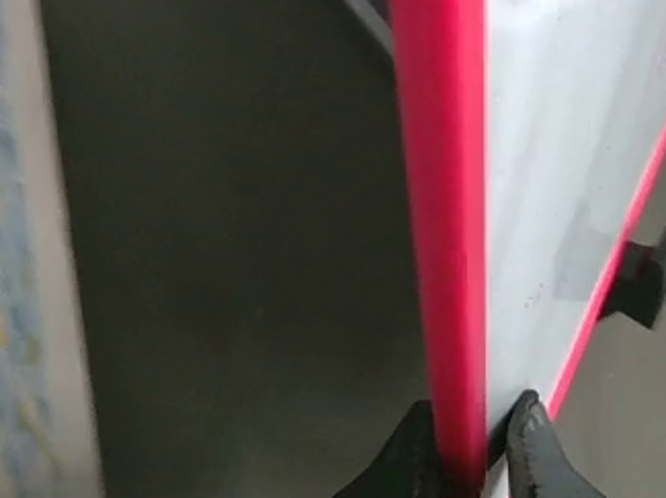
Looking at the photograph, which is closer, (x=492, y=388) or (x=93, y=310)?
(x=492, y=388)

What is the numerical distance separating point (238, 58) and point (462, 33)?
0.117 m

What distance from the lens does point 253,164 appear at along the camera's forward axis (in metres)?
0.174

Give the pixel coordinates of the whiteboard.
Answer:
(623, 9)

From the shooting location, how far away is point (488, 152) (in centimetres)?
8.0

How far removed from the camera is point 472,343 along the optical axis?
0.309 feet

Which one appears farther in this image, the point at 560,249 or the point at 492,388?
the point at 560,249

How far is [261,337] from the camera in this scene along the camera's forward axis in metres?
0.168

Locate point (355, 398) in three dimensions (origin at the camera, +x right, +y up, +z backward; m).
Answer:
(0.005, -0.033, -0.178)

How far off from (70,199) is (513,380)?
84 mm

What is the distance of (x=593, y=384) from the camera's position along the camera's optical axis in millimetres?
228

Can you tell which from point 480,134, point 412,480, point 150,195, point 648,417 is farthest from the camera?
point 648,417

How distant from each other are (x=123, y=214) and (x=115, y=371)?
0.095 ft

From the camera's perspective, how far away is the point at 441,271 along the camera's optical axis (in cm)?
8.5

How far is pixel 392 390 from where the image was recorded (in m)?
0.185

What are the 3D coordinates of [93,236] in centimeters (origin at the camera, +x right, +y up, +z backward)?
(-4.2, 0.2, -15.2)

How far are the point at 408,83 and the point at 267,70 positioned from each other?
115 mm

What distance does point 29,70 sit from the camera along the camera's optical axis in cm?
13.0
